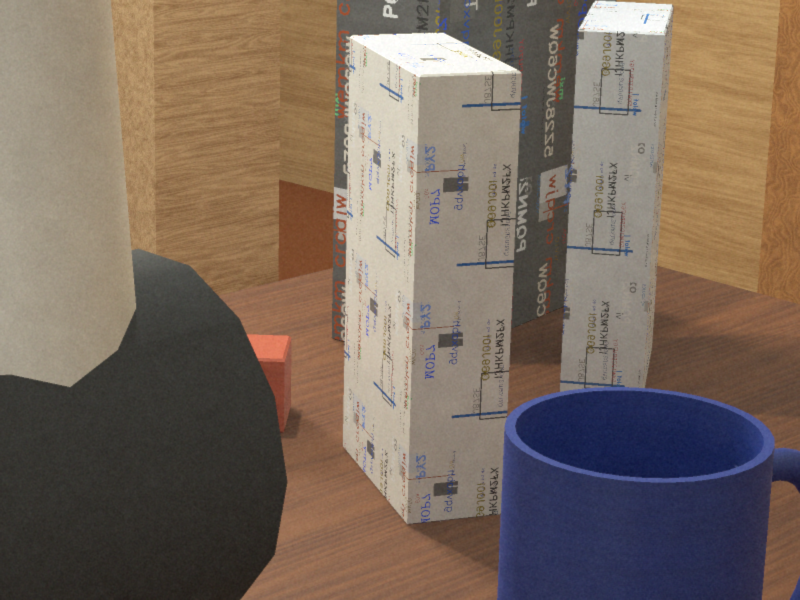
Query: I'd like to know the distance between the point at (271,495) and the box @ (615,194).
[1] 83.4 cm
[2] 44.4 cm
Result: [2] 44.4 cm
Query: If you measured straight from the point at (554,29) to the point at (637,585) with a ruler, what would you get?
[1] 30.3 cm
[2] 19.1 cm
[3] 48.2 cm
[4] 76.5 cm
Result: [3] 48.2 cm
Query: Need depth of the point at (637,585) from the camera.
[1] 55.1 cm
[2] 86.4 cm
Result: [1] 55.1 cm
Query: The point at (317,306) — depth?
[1] 31.8 cm
[2] 103.7 cm
[3] 187.1 cm
[4] 57.4 cm
Result: [2] 103.7 cm
Query: What's the range from the camera to the box @ (615,194)?
[1] 124.2 cm
[2] 175.5 cm
[3] 62.3 cm
[4] 87.9 cm
Result: [4] 87.9 cm
Query: The point at (245,37): more than 200 cm from the lens or not?
[1] No
[2] Yes
Result: [2] Yes
Query: The point at (554,29) closer than the point at (271,495)?
[1] No
[2] Yes
Result: [1] No
